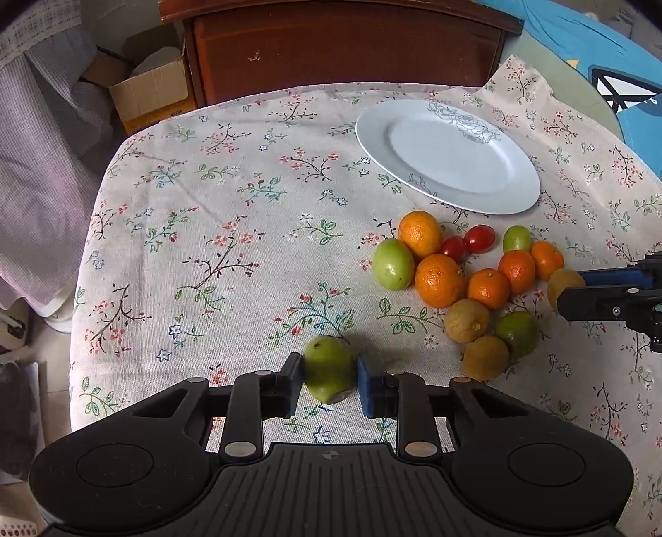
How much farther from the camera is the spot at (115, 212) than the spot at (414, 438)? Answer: about 16.2 cm
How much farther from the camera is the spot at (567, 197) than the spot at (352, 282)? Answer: about 6.5 cm
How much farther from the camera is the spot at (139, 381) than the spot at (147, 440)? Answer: about 9.7 cm
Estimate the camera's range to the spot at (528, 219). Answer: about 24.4 cm
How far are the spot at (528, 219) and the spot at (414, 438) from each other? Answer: about 26.4 cm
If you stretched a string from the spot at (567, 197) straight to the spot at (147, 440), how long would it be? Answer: about 40.4 cm
